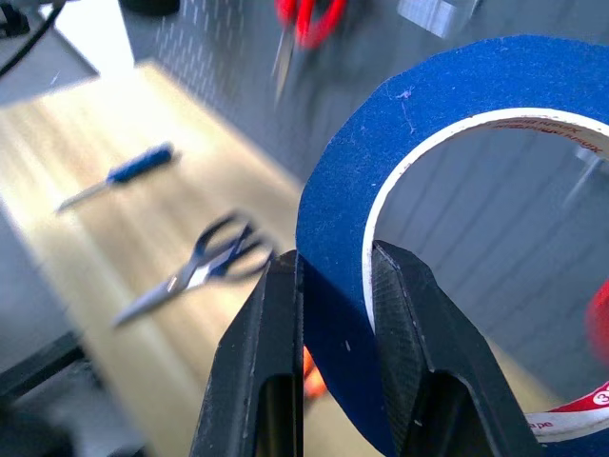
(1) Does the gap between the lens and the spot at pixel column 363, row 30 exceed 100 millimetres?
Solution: Yes.
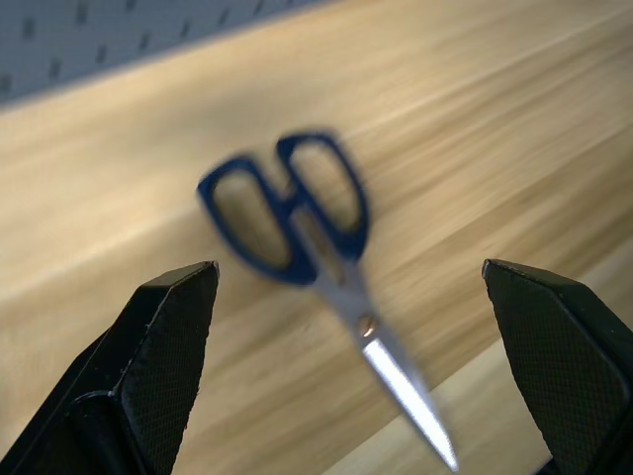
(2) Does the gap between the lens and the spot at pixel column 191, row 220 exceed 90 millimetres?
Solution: Yes.
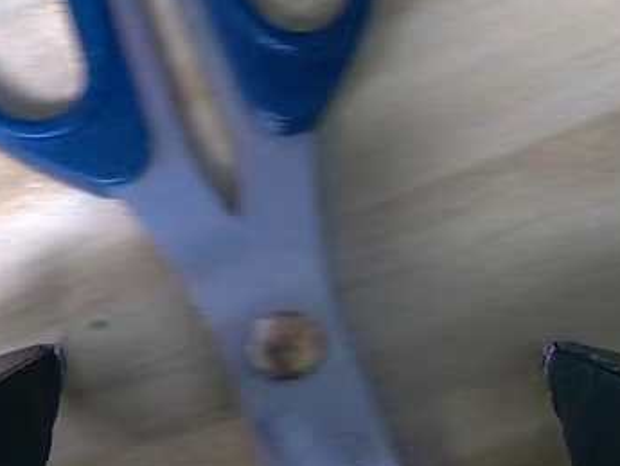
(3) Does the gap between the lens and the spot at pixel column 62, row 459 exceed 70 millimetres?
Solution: Yes.
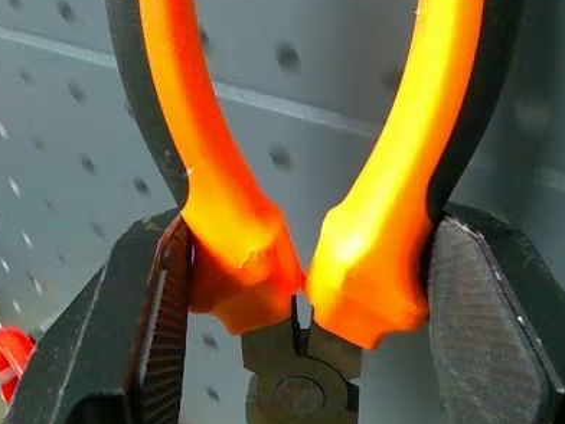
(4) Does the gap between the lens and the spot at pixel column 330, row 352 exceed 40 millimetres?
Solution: Yes.
